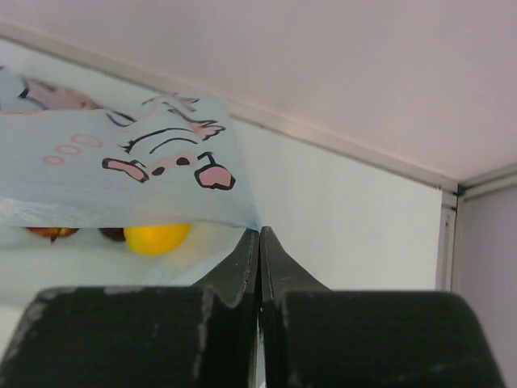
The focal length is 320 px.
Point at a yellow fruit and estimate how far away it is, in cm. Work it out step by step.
Position in the image: (144, 240)
Edge pixels: (126, 242), (185, 238)
Size in the image = √((185 − 126)² + (242 − 238)²) = 59 px
True size ≈ 6.6 cm
Depth = focal length × true size / size in the image = 320 × 6.6 / 59 = 35.8 cm
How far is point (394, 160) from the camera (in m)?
0.557
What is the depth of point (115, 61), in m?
0.482
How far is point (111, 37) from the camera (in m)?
0.440
